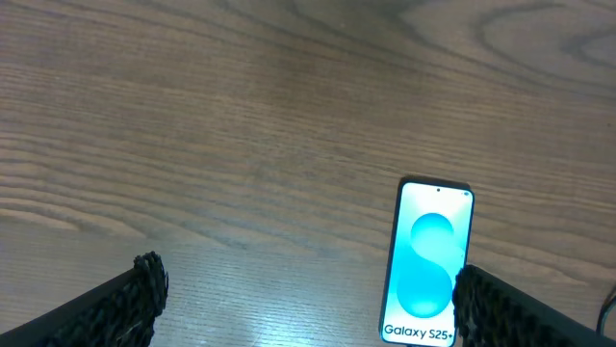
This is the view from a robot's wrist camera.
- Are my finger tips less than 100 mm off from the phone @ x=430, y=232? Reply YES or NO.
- NO.
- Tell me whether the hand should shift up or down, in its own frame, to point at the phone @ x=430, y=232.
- Down.
